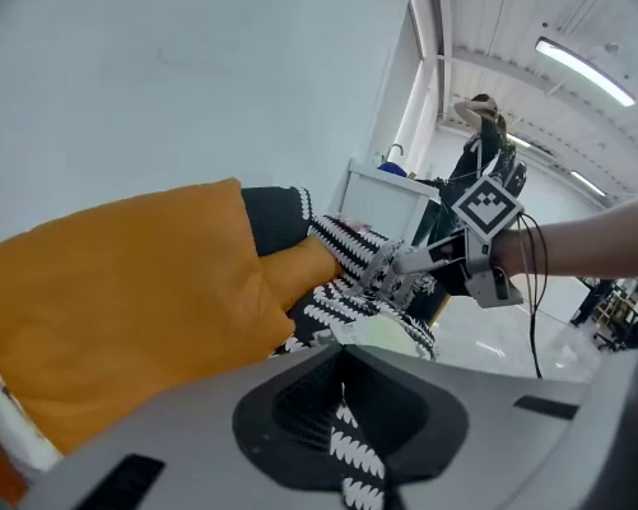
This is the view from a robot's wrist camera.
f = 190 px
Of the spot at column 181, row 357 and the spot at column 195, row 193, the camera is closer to the spot at column 181, row 357.
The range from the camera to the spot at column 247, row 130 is 46 cm.
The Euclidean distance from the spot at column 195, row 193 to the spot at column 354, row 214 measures 91 cm.
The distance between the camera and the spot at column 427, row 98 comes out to 243 cm.
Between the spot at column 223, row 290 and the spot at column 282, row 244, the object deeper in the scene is the spot at column 282, row 244.
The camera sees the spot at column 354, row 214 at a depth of 110 cm.
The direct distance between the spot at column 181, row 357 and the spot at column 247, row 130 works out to 53 cm.
